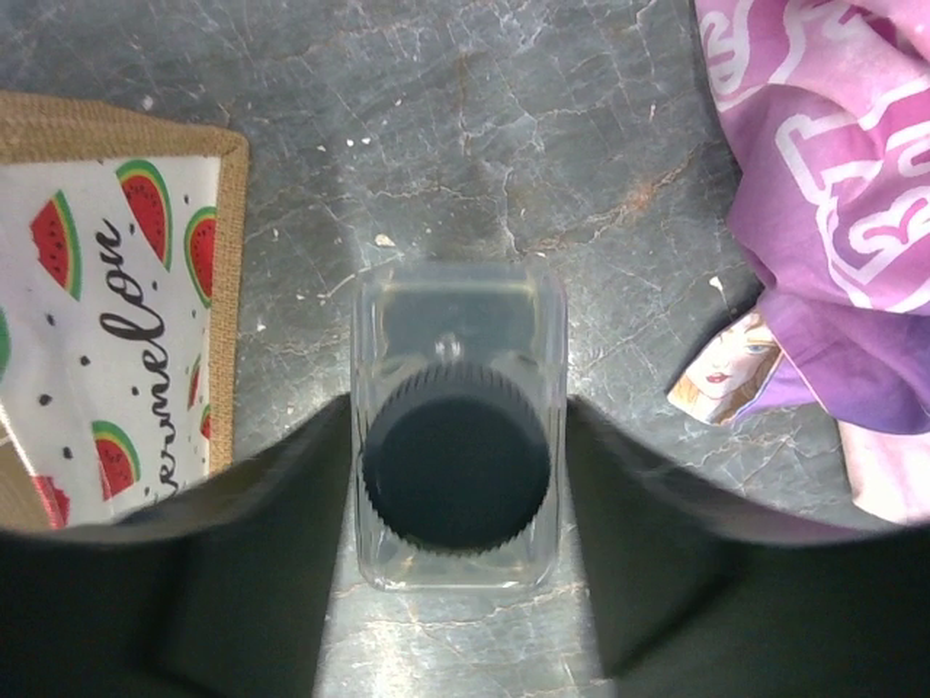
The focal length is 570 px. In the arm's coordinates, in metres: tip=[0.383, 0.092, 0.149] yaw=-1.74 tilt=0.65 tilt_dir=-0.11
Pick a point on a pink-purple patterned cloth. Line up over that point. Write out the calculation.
Pink-purple patterned cloth: at (829, 218)
Where the gripper would land: (457, 414)
Error right in the picture: about 0.132 m
Error up in the picture: about 0.051 m
Picture right, in the arm's axes = (cos(yaw), sin(yaw)) = (cos(-1.74), sin(-1.74)) = (-0.168, -0.986)
Picture up, in the arm's axes = (-sin(yaw), cos(yaw)) = (0.986, -0.168)
Move = error right * picture right + error up * picture up = 0.132 * (-0.168, -0.986) + 0.051 * (0.986, -0.168) = (0.028, -0.139) m
New position = tip + move = (0.383, 0.092) + (0.028, -0.139) = (0.411, -0.047) m
Distance to move = sqrt(0.028^2 + (-0.139)^2) = 0.142 m
Lined up before moving (within 0.02 m)? 0.142 >= 0.02, so no
